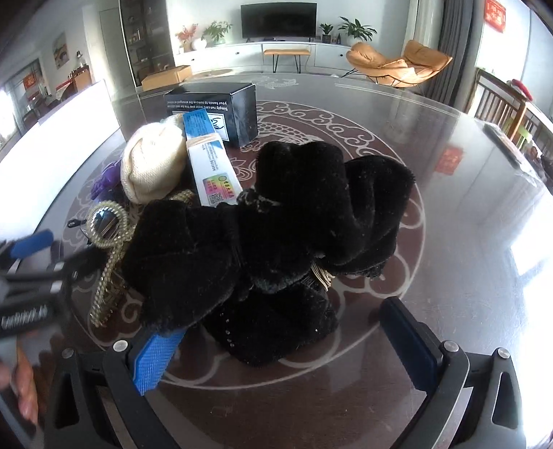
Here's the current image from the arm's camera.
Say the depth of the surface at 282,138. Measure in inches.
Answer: 8.4 inches
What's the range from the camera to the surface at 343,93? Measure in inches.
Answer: 12.5 inches
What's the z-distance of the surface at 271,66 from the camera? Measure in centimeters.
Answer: 217.8 centimeters
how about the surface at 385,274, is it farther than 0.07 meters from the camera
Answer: yes
